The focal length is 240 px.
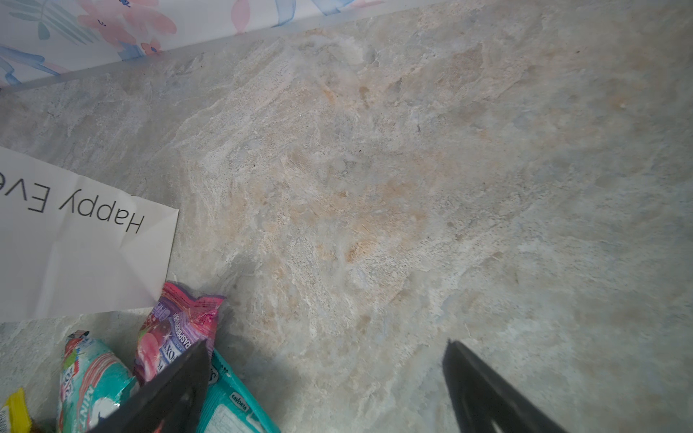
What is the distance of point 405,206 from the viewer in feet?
0.810

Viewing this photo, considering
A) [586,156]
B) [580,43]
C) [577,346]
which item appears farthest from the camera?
[580,43]

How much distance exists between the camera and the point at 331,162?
10.92 inches

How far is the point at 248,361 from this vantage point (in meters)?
0.248

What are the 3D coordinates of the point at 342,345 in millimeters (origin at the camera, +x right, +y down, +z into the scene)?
(10, 114, 231)

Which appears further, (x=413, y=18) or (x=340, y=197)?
(x=413, y=18)

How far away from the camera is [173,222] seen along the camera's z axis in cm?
31.0

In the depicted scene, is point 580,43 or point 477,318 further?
point 580,43

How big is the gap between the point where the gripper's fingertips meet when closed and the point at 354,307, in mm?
146

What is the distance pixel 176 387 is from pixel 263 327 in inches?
7.65

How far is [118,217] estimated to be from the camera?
0.277m

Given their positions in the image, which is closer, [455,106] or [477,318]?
[477,318]

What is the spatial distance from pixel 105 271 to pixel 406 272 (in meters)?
0.334

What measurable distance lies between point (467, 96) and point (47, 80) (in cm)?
71.9

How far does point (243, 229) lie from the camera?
0.932 ft

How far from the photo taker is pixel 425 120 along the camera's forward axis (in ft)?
0.864

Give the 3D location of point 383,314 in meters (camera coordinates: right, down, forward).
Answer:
(0.049, 0.086, 0.229)

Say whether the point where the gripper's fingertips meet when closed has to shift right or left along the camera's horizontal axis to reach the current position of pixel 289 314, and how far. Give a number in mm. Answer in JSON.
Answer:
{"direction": "left", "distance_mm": 44}

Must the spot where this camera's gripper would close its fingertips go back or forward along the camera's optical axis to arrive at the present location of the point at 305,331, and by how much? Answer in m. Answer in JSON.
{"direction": "forward", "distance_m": 0.146}

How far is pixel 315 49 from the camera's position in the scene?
32.2cm

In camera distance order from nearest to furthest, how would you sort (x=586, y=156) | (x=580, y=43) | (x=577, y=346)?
(x=577, y=346) → (x=586, y=156) → (x=580, y=43)

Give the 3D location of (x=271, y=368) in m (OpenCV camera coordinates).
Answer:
(-0.059, 0.140, 0.241)

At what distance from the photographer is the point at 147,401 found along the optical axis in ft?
0.200

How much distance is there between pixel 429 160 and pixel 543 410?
0.709ft

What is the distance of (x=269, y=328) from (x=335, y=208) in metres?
0.135

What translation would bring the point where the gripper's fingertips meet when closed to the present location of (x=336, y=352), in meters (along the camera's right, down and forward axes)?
(0.005, 0.070, 0.135)

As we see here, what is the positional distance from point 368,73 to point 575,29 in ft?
0.694
